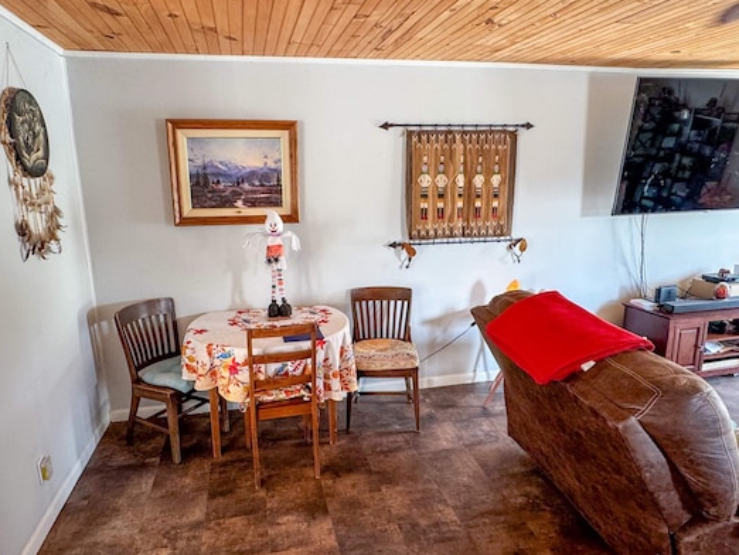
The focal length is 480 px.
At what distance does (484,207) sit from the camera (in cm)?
360

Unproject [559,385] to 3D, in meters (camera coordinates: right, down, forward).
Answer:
(0.75, 0.43, 1.91)

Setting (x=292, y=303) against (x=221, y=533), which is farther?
(x=292, y=303)

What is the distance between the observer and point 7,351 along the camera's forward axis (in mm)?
1969

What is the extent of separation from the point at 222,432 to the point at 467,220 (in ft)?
7.55

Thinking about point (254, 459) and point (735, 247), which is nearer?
point (254, 459)

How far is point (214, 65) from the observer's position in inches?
119

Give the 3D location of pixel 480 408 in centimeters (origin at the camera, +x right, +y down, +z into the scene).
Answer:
(81, 96, 352)

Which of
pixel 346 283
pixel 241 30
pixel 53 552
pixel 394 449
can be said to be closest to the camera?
pixel 53 552

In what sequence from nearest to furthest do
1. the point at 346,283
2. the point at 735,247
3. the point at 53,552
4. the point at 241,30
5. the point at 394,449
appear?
the point at 53,552
the point at 241,30
the point at 394,449
the point at 346,283
the point at 735,247

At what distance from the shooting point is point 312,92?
320 cm

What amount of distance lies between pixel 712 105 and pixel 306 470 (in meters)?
3.66

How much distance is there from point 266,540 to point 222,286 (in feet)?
5.54

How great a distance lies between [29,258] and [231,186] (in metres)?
1.28

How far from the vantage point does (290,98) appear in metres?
3.17

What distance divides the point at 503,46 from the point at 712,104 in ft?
5.35

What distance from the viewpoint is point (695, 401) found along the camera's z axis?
4.95ft

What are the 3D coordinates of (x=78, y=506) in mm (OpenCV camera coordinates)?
(-1512, 1187, 2405)

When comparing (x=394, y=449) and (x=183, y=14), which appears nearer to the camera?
(x=183, y=14)

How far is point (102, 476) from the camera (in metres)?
2.65

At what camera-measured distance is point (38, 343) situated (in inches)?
89.2

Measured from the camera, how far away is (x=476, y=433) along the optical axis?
318cm

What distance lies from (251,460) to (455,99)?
9.16 feet
